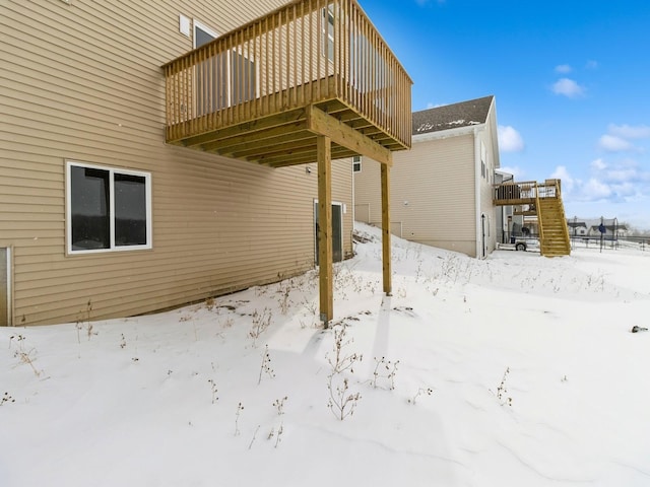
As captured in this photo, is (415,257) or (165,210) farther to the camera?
(415,257)

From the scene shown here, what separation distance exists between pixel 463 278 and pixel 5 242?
10302mm

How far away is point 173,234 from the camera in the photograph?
6.37 meters

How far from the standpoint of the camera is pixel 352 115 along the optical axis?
5.30 metres

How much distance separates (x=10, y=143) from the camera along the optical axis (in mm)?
4305

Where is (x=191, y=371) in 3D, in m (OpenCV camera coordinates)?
(-1.55, 1.49, 3.59)

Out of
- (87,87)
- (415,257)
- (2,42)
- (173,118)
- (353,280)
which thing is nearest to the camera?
(2,42)

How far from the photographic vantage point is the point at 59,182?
476cm

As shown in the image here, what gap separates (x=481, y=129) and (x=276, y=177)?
38.4ft

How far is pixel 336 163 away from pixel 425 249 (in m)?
6.78

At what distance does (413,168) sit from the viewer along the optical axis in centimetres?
1706

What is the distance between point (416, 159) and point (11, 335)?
16888 millimetres

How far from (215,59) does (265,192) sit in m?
3.51

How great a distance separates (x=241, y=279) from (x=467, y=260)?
1053 centimetres

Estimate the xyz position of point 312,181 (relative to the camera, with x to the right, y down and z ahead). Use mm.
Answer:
(-428, -2107, 10461)

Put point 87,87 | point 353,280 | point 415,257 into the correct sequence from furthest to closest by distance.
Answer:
1. point 415,257
2. point 353,280
3. point 87,87

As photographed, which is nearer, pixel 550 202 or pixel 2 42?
pixel 2 42

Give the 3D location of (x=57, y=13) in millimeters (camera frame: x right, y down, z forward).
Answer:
(-4096, -3521, 4746)

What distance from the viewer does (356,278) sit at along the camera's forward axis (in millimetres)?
8625

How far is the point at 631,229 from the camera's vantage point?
146 ft

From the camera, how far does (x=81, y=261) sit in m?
5.04

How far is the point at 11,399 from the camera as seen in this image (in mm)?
2775

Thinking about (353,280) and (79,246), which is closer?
(79,246)
